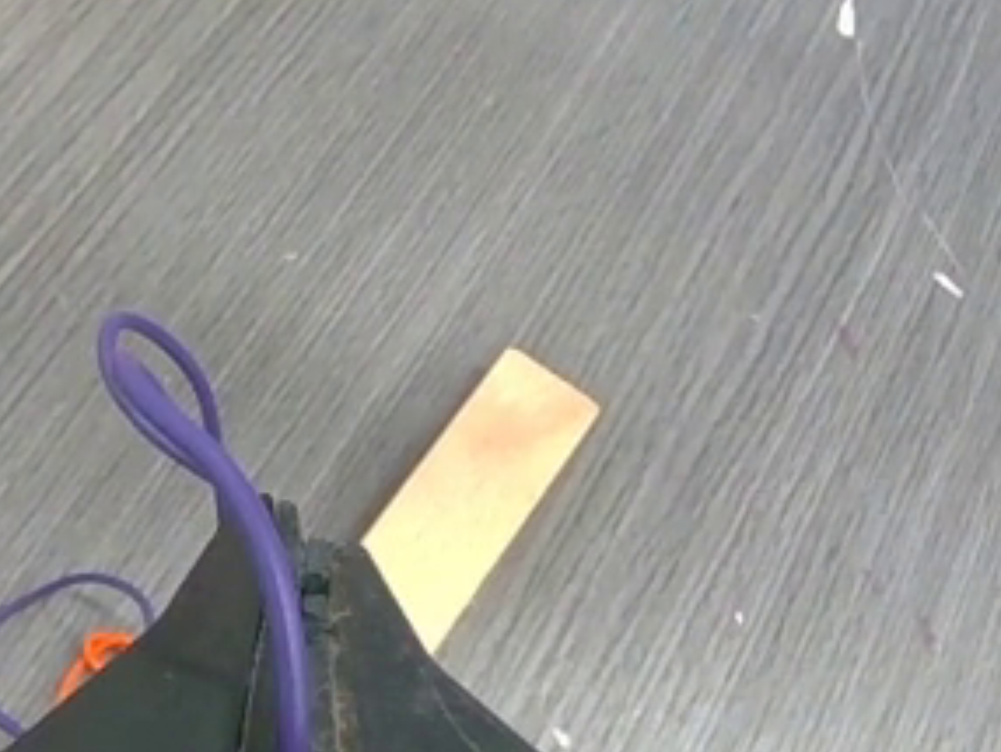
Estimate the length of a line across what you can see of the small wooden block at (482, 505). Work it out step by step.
True size ≈ 2.4 cm
Edges: (423, 463), (517, 530)
Size in the image = √((517 − 423)² + (530 − 463)²) = 115 px
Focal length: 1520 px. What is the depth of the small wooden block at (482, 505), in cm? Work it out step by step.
Depth = focal length × true size / size in the image = 1520 × 2.4 / 115 = 31.7 cm
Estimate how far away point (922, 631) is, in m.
0.329
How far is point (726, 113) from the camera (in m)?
0.390
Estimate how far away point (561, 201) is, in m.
0.369
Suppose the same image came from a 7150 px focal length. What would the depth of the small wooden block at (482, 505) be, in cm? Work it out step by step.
Depth = focal length × true size / size in the image = 7150 × 2.4 / 115 = 149.2 cm
